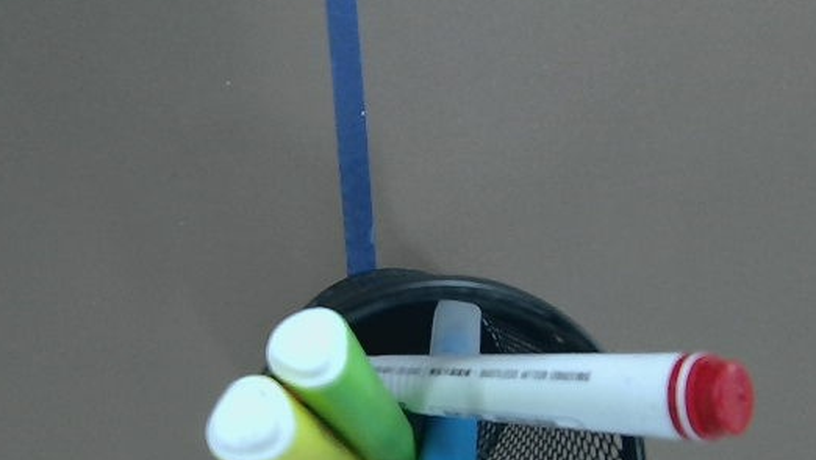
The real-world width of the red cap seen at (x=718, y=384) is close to 1.1 cm.
